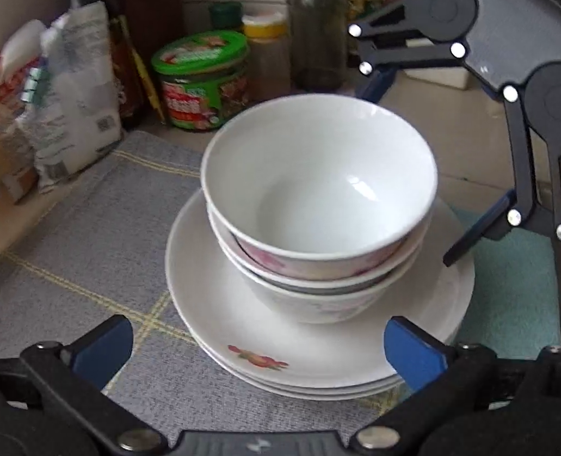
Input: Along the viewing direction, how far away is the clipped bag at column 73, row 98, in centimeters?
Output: 33.9 centimeters
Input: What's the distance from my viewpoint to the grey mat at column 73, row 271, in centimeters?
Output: 28.0 centimeters
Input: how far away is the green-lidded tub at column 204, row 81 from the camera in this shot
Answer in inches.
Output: 14.9 inches
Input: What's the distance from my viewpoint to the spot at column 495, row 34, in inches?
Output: 7.0 inches
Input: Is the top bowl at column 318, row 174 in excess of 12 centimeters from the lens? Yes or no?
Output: Yes
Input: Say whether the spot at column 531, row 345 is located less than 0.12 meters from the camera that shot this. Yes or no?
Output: No
